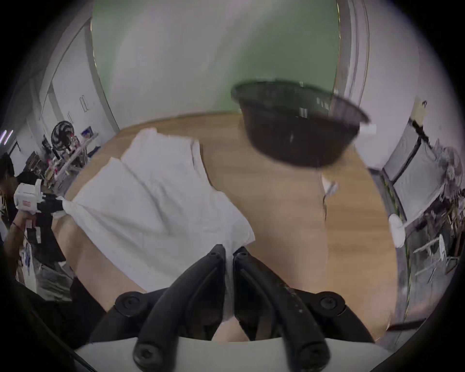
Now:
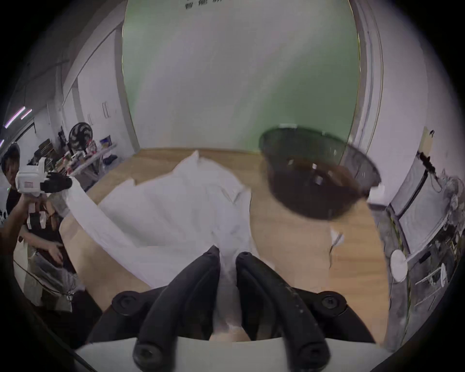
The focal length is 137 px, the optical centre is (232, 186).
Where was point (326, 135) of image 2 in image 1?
[305, 86]
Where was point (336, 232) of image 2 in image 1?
[328, 181]
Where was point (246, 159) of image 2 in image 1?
[225, 119]
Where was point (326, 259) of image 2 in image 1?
[319, 209]
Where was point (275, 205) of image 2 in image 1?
[256, 156]
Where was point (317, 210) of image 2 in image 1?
[302, 154]
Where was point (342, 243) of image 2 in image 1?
[335, 192]
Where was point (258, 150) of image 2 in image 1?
[237, 109]
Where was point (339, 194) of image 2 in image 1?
[324, 131]
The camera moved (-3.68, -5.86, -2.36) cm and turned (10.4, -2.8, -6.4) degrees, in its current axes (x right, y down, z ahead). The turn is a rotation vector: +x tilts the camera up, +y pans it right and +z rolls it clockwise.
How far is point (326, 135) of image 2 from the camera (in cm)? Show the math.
Same point in image 1: (305, 86)
Lens distortion: too large to triangulate
Depth by eye: about 42.8 cm
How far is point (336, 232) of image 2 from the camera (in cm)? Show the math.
Same point in image 1: (328, 181)
Lens distortion: too large to triangulate
Depth by eye: about 28.1 cm
